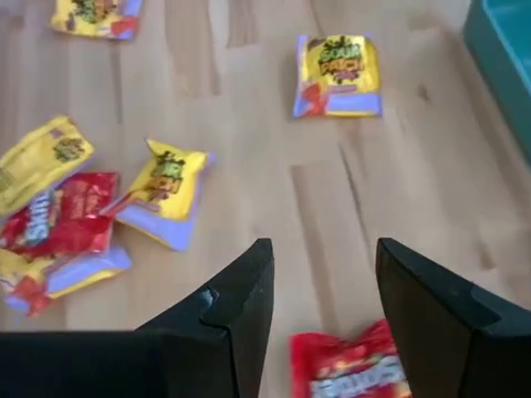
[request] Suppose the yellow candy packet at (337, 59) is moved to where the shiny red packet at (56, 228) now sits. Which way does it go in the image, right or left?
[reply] left
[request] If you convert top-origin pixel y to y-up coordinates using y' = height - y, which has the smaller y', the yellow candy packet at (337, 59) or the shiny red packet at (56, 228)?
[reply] the shiny red packet
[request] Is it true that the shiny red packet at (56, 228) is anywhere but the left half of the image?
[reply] no
